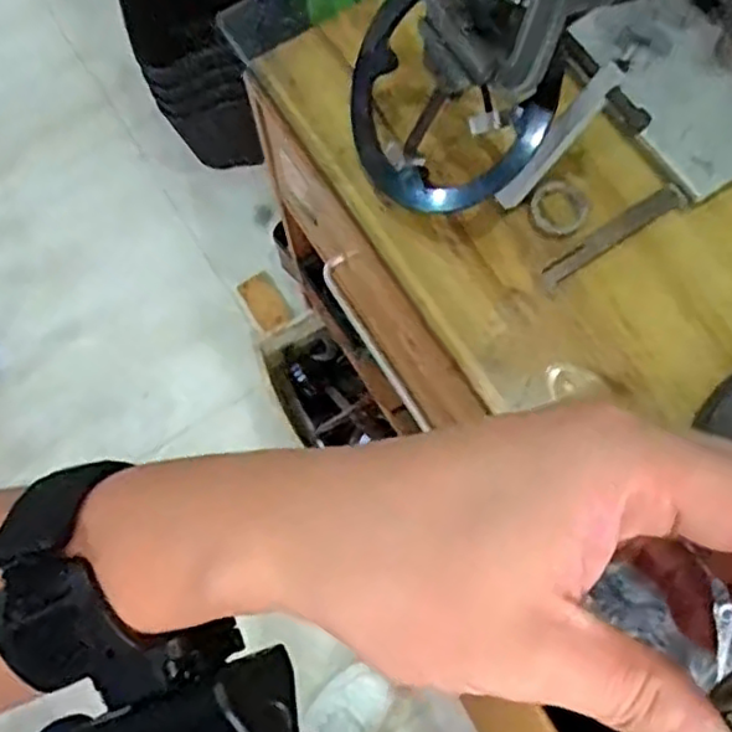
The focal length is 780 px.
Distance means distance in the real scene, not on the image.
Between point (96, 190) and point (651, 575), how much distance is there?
1.65 metres

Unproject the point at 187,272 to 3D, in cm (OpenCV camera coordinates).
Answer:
(-35.0, -18.4, 153.2)

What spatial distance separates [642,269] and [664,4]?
0.23m

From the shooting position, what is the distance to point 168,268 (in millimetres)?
1535

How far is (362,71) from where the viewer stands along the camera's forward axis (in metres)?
0.63

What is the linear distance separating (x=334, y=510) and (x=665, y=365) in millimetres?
460

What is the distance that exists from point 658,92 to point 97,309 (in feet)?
3.79

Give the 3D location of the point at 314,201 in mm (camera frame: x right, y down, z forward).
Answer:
(-50, -160, 758)

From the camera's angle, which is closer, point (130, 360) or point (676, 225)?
point (676, 225)

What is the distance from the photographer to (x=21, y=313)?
4.763ft

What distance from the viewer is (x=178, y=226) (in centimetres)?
157.3

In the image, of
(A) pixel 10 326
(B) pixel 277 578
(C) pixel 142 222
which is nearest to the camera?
(B) pixel 277 578

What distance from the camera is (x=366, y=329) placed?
2.422 ft

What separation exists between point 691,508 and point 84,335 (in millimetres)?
1429

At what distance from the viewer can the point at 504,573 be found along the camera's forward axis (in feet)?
0.57

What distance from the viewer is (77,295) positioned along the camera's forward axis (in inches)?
58.70

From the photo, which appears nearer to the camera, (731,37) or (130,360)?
(731,37)

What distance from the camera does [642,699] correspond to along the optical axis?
0.18m

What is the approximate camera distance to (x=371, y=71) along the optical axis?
0.63 meters

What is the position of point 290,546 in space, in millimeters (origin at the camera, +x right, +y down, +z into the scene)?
(-19, 45, 193)

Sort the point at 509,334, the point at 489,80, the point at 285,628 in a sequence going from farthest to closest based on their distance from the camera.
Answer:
the point at 285,628 → the point at 509,334 → the point at 489,80

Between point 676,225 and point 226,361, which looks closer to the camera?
point 676,225

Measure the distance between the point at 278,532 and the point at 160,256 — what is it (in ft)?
4.70
